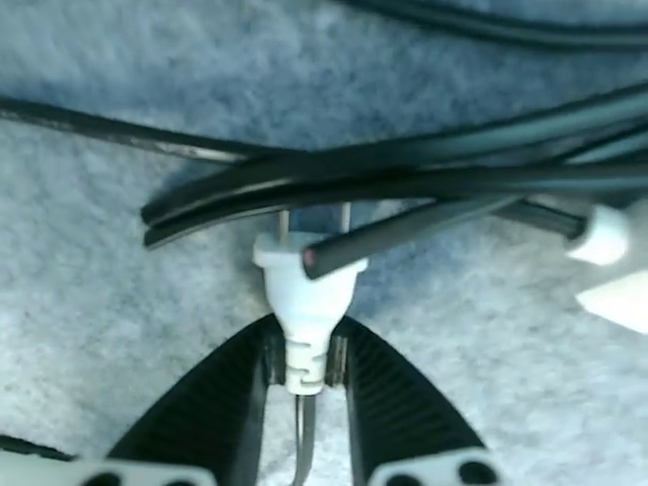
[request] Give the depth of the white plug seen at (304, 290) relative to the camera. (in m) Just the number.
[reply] 0.102
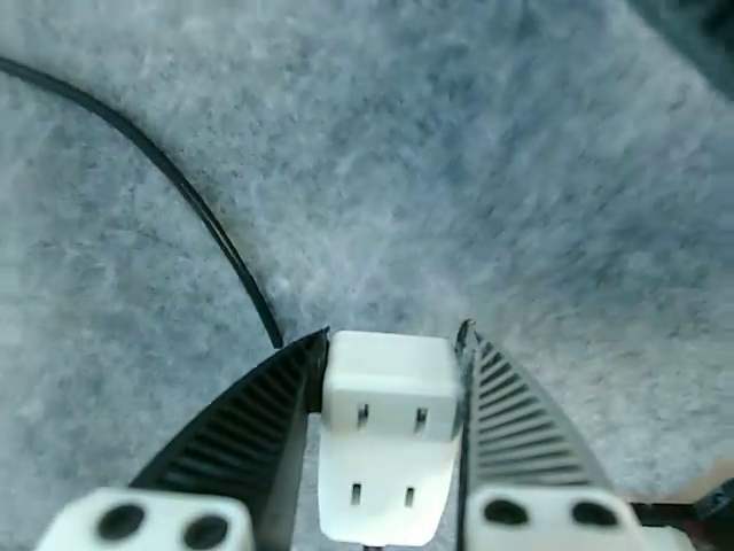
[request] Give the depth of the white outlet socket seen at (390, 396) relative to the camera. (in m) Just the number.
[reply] 0.110
